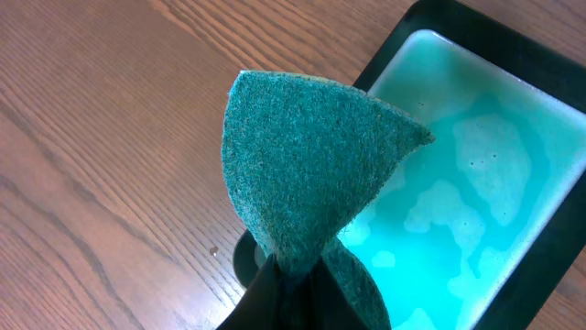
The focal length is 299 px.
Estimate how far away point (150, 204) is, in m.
0.284
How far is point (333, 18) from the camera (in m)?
0.281
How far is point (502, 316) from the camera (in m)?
0.221
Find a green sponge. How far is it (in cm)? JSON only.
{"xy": [311, 165], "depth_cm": 8.5}
